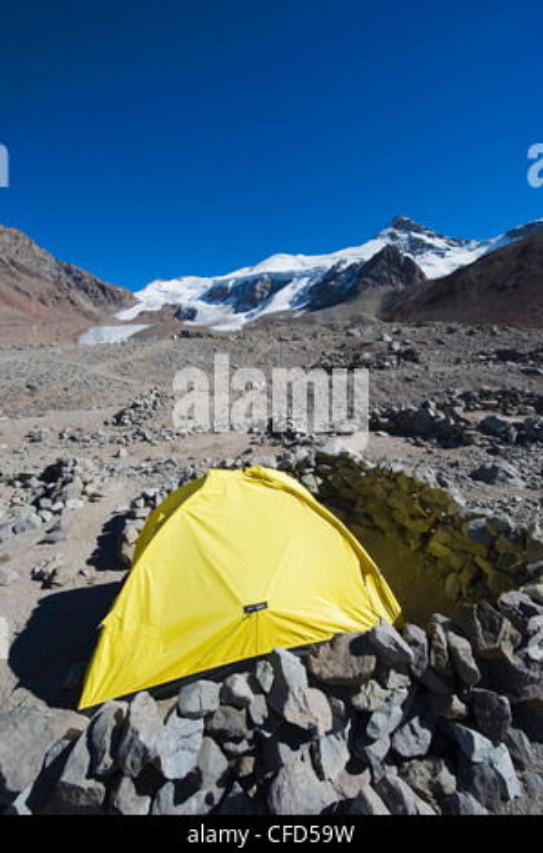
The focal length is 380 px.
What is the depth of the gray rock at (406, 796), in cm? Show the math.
Edge pixels: (384, 773), (429, 815)
Physical size ≈ 40.2 cm
Apparent size = sqrt((429 - 384)^2 + (815 - 773)^2) = 62 px
Depth = focal length * physical size / apparent size = 380 * 40.2 / 62 = 246.4 cm
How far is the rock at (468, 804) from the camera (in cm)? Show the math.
Edge pixels: (443, 810), (488, 811)
Physical size ≈ 30.1 cm
Apparent size = sqrt((488 - 443)^2 + (811 - 810)^2) = 45 px
Depth = focal length * physical size / apparent size = 380 * 30.1 / 45 = 254.2 cm
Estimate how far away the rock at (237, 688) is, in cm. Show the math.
Edge pixels: (237, 673), (237, 707)
Physical size ≈ 25.7 cm
Apparent size = 707 - 673 = 34 px
Depth = focal length * physical size / apparent size = 380 * 25.7 / 34 = 287.2 cm
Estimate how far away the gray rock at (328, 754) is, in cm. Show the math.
Edge pixels: (331, 733), (331, 782)
Physical size ≈ 34.5 cm
Apparent size = 782 - 733 = 49 px
Depth = focal length * physical size / apparent size = 380 * 34.5 / 49 = 267.6 cm
